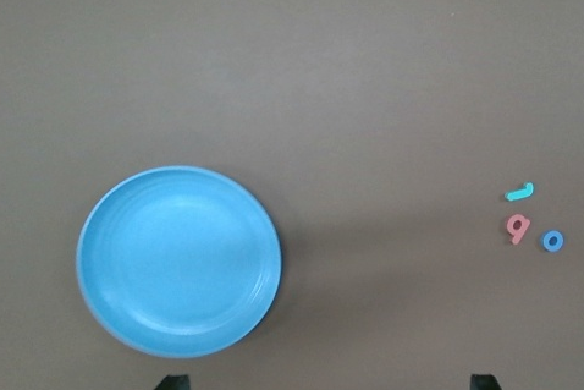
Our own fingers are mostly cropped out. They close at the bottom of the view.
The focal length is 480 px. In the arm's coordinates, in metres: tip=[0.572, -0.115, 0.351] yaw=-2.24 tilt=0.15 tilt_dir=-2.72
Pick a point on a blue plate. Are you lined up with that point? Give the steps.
Blue plate: at (180, 256)
Where the gripper would land: (308, 213)
Error right in the image ≈ -0.135 m
Error up in the image ≈ -0.036 m
Image right, in the arm's axes = (cos(yaw), sin(yaw)) = (cos(-2.24), sin(-2.24)) = (-0.620, -0.784)
Image up, in the arm's axes = (-sin(yaw), cos(yaw)) = (0.784, -0.620)
Move = error right · image right + error up · image up = -0.135 · (-0.620, -0.784) + (-0.036) · (0.784, -0.620) = (0.055, 0.128) m
New position = tip + move = (0.572, -0.115) + (0.055, 0.128) = (0.627, 0.013) m
Length of the move = √(0.055² + 0.128²) = 0.139 m
Lined up (within 0.02 m)? 0.139 ≥ 0.02, so no
